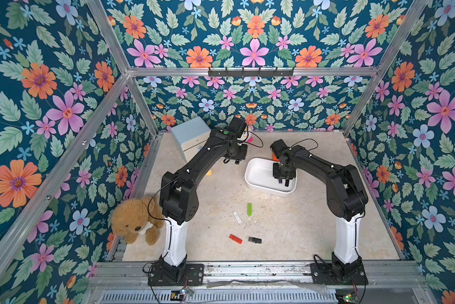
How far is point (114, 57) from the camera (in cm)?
88.3
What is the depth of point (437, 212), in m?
0.70
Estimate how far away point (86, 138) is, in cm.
68.6
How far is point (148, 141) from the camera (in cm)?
123.5
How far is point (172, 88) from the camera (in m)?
1.04
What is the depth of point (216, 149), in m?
0.61
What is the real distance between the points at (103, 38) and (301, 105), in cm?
97.4
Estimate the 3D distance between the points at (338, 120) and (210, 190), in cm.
86.6
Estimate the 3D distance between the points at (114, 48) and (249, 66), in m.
0.59
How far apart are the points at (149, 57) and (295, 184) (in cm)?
88.7
